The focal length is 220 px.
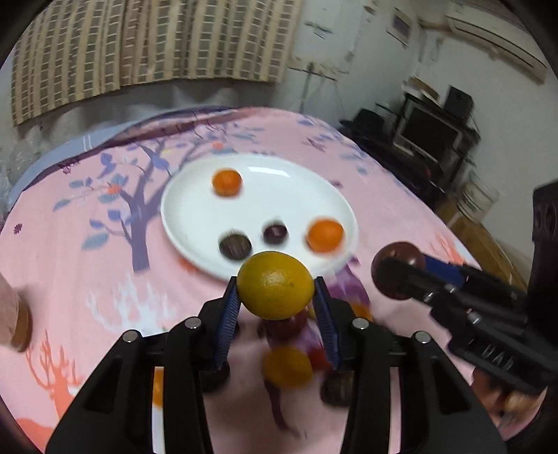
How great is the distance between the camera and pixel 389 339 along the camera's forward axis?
2.58 inches

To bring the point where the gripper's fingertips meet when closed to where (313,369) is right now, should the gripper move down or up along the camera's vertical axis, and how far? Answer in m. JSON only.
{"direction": "down", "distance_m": 0.085}

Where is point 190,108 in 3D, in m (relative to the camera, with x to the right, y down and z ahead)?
(-0.214, -0.304, 0.446)

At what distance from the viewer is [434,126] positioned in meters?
1.011

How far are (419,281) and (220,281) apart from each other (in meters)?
0.178

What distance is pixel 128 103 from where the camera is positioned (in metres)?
0.687

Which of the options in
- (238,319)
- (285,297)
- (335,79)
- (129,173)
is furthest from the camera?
(335,79)

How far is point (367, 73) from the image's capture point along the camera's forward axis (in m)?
1.046

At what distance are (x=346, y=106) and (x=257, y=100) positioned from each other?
0.612 metres

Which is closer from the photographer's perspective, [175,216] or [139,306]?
[139,306]

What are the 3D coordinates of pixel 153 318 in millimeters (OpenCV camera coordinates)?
(-114, 82, 164)

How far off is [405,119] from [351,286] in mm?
1555

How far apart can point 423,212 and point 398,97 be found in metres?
1.355

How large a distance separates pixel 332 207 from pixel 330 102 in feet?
3.755

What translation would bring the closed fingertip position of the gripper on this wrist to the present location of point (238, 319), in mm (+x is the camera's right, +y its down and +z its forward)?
(-35, 49, 57)

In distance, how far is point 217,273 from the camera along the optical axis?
7.02 inches

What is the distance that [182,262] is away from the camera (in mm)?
214

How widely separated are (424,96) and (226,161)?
1.396m

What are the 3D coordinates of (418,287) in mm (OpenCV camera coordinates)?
(75, 30, 92)

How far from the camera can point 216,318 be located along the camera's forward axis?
0.083 m

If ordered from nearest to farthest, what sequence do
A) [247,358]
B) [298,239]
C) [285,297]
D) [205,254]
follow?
[285,297], [247,358], [205,254], [298,239]

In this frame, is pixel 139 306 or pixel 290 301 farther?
pixel 139 306

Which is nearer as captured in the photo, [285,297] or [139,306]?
[285,297]

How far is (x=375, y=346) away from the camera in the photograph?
62 millimetres

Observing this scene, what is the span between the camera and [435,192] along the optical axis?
85.7 cm

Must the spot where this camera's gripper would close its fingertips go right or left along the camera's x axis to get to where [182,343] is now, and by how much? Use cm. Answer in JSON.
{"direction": "left", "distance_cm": 3.3}

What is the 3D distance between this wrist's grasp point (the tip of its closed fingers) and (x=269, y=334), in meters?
0.078
